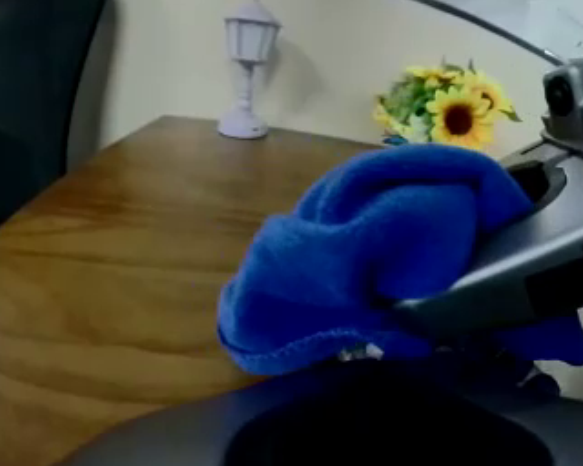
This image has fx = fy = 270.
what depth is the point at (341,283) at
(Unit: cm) 8.5 cm or so.
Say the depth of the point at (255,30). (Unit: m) Close to 0.321 m.
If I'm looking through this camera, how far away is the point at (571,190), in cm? 6.2 cm, roughly.
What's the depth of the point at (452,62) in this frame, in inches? The camera is 14.5 in from the point at (452,62).
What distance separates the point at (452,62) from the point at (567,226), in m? Somewhere around 0.471 m.
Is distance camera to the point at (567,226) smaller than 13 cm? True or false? True
